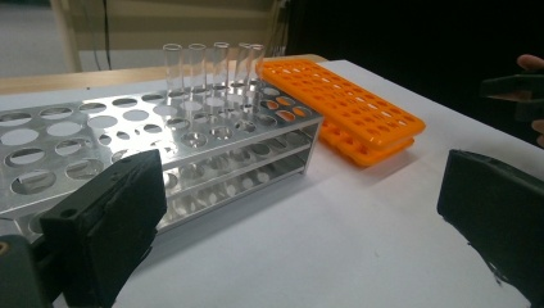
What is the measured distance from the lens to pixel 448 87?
1043mm

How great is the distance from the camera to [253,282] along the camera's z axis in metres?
0.20

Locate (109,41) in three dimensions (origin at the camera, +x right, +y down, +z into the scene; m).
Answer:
(-0.811, -0.563, 1.381)

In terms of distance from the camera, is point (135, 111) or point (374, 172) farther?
point (374, 172)

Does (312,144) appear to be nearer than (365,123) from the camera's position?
Yes

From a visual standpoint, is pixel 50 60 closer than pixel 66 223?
No

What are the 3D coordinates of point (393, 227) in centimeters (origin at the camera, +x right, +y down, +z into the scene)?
(12.0, 7.3, 27.4)

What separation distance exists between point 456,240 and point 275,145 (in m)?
0.20

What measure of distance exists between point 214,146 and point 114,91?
0.880 feet

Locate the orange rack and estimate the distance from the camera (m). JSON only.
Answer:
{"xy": [347, 104], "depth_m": 0.375}

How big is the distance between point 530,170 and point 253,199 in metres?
0.44

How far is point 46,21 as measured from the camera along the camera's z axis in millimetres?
2563

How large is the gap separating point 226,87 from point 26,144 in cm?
16.6

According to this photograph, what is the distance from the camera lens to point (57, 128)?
18.4 centimetres

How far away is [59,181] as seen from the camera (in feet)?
0.49

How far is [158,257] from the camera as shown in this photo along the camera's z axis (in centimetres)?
20.3

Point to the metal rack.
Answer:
[159,146]

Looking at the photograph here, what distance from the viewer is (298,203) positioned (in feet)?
0.91

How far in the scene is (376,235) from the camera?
26.1 cm
